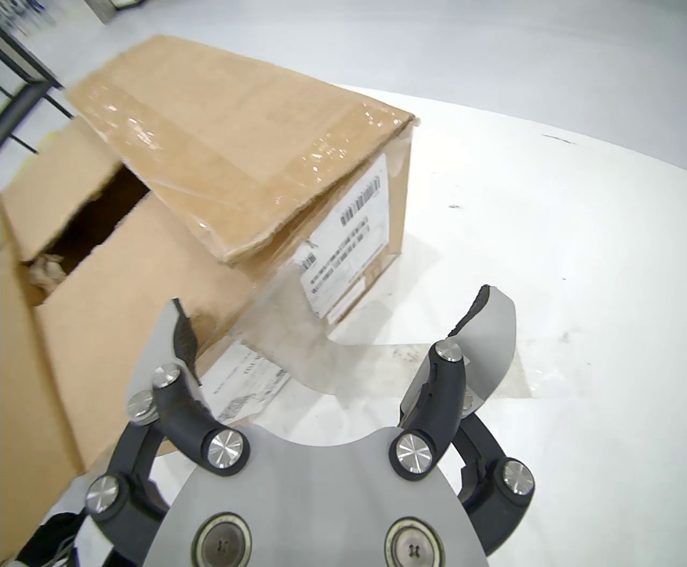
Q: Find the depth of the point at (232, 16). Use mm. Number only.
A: 1981
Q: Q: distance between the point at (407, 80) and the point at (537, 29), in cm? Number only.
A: 77.4
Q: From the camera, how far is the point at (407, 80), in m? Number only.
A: 1.248
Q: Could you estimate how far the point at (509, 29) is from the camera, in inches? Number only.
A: 47.7
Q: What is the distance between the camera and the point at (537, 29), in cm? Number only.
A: 117.0
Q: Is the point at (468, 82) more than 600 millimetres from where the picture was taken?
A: yes
